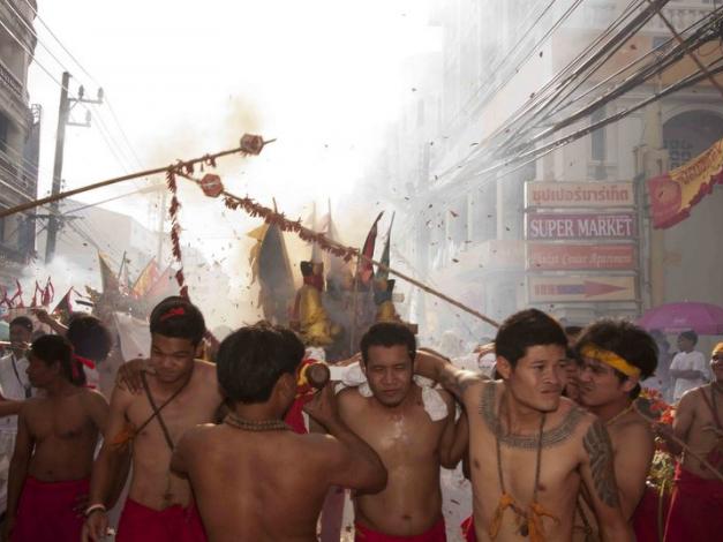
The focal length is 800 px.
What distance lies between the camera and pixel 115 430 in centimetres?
428

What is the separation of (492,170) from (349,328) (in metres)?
6.23

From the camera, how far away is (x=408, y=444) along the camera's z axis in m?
4.36

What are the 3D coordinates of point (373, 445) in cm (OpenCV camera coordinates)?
(6, 96, 441)

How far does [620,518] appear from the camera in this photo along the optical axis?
3.29 m

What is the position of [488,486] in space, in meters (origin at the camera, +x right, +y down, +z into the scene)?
(0.58, 0.98, 3.65)

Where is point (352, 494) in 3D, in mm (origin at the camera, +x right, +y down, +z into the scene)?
(-50, 1208, 4352)

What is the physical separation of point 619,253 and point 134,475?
22.6 m

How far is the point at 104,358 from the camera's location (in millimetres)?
8021

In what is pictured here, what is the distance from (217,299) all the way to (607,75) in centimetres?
1458

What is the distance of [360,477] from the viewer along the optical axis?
3147mm

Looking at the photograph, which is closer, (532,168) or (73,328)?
(73,328)

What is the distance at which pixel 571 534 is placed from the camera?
3552 mm

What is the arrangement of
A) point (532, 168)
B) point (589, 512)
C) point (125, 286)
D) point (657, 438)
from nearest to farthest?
1. point (589, 512)
2. point (657, 438)
3. point (125, 286)
4. point (532, 168)

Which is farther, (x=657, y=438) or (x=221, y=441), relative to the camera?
(x=657, y=438)

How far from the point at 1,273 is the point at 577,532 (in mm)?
29501

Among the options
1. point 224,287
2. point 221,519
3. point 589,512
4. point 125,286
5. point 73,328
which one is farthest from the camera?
point 224,287

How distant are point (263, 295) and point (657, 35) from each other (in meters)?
19.4

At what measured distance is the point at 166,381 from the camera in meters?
4.31

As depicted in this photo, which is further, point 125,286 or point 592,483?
point 125,286

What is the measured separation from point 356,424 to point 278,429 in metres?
1.49

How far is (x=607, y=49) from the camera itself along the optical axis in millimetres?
10570

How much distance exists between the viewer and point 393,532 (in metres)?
4.25
